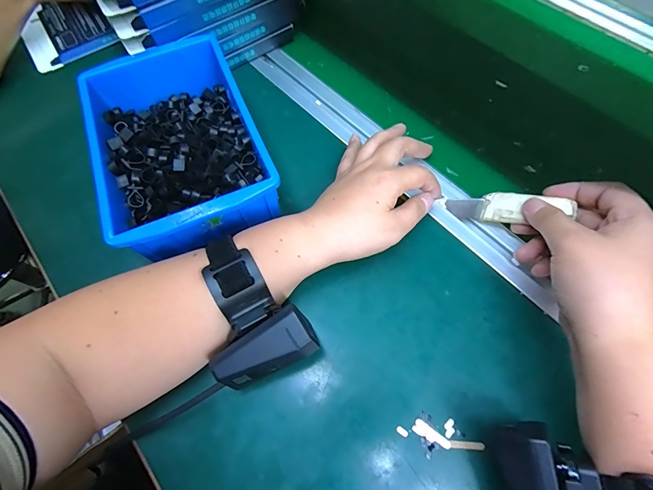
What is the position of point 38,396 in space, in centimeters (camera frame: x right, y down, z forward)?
(-16.5, 8.7, 19.4)

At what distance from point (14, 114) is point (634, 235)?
651mm

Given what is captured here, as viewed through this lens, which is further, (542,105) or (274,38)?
(274,38)

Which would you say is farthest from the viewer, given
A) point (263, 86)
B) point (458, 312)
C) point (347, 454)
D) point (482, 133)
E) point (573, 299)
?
point (263, 86)

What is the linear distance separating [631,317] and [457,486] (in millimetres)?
153

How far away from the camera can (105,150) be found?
29.0cm

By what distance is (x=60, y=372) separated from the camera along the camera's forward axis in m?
0.20

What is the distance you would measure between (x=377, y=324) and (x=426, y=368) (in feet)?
0.16

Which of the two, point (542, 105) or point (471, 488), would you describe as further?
point (542, 105)

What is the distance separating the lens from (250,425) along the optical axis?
0.25 m

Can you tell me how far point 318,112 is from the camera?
378 mm

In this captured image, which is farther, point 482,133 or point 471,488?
point 482,133

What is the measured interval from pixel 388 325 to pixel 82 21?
569 mm

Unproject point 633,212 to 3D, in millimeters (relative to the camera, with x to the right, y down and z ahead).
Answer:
(196, -21, 216)

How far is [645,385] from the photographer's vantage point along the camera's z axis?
0.571ft

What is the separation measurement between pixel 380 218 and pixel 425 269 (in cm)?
6.9

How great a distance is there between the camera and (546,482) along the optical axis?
0.18 m

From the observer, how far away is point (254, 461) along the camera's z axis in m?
0.24

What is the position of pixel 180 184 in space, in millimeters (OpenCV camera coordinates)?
(-124, -51, 287)

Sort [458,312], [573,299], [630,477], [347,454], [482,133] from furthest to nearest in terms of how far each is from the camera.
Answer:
[482,133]
[458,312]
[347,454]
[573,299]
[630,477]

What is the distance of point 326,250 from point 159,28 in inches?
11.59

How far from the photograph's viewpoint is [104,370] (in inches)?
8.34

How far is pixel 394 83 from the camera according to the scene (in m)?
0.39
